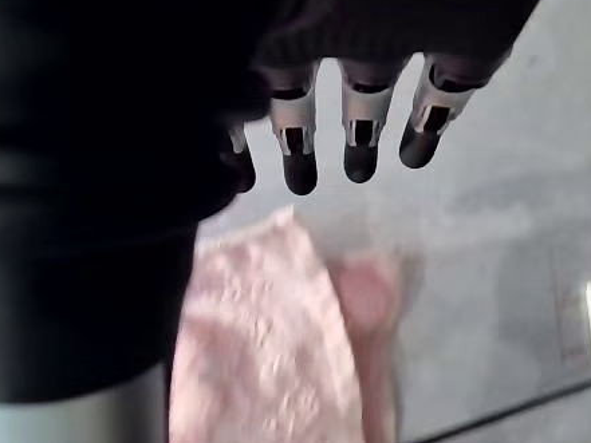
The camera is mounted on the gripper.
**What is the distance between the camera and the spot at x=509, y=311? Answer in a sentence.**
Its depth is about 0.386 m.

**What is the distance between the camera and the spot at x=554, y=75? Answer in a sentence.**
Its depth is about 0.393 m.

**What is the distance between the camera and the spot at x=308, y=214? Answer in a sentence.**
Its depth is about 0.340 m.

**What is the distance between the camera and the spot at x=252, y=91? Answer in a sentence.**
Its depth is about 0.064 m.

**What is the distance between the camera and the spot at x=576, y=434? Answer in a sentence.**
Its depth is about 0.409 m.

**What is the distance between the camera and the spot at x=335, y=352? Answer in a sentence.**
Its depth is about 0.332 m.

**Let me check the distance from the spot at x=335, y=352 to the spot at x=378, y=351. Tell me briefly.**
About 0.047 m apart.

